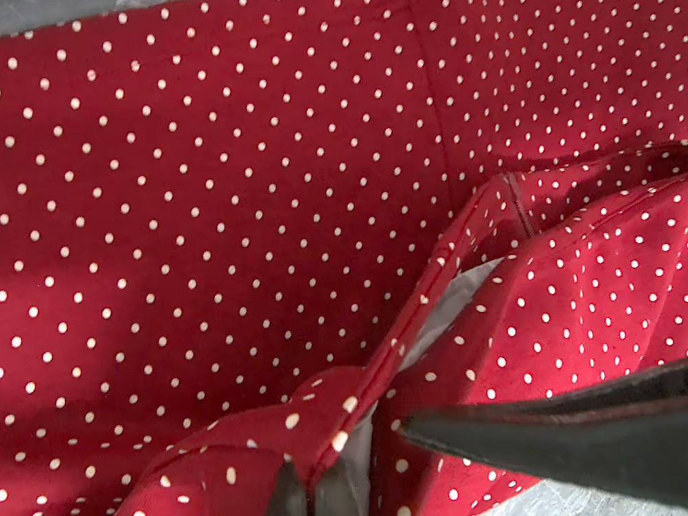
the surface at x=606, y=321 distance from viewpoint: 249 mm.
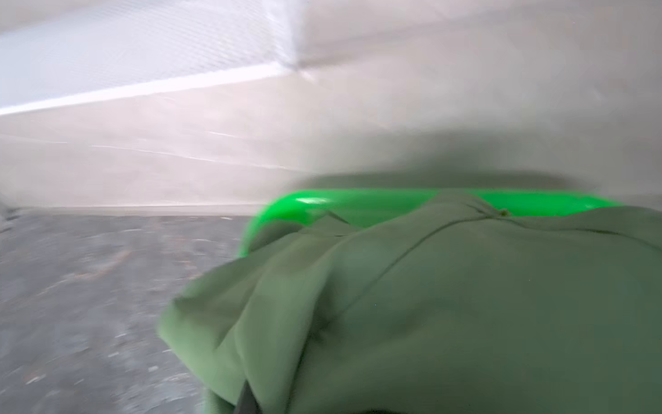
the surface at x=94, y=225 distance from viewpoint: 497 mm.
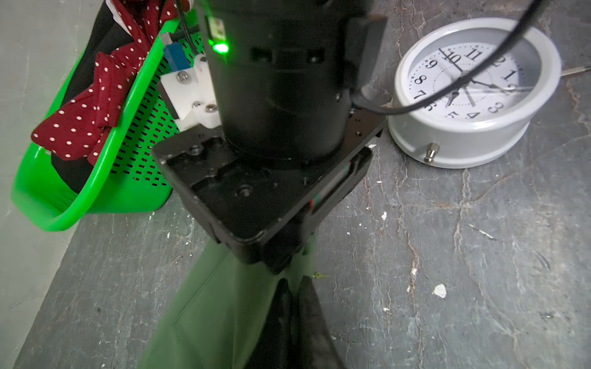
the surface at x=157, y=300 distance from viewpoint: 232 mm.
